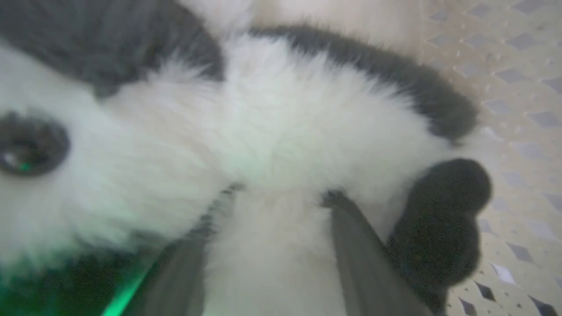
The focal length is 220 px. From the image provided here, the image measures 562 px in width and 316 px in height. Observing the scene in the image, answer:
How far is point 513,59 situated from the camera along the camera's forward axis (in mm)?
116

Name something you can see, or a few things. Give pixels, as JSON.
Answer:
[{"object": "rounded black plush paw", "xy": [443, 219]}, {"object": "glossy dark eye", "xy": [28, 142]}, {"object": "plush toy", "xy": [285, 123]}]
